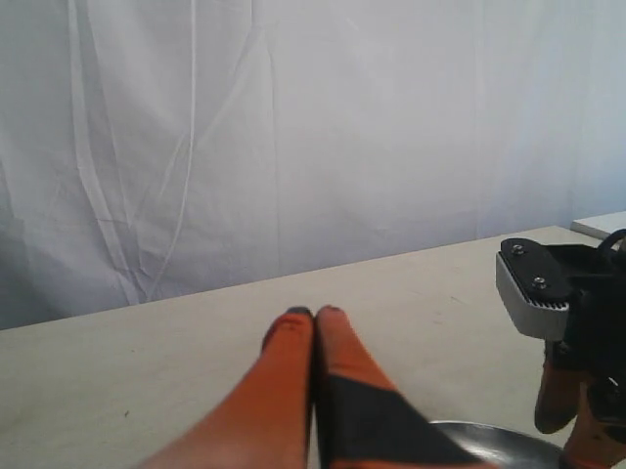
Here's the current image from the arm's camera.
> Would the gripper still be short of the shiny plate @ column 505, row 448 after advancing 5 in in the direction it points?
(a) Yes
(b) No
a
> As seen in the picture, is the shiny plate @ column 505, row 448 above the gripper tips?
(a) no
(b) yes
a
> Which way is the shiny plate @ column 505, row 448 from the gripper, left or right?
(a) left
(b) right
b
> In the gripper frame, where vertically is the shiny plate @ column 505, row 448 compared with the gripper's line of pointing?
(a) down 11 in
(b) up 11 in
a
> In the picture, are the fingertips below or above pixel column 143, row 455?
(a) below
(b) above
b
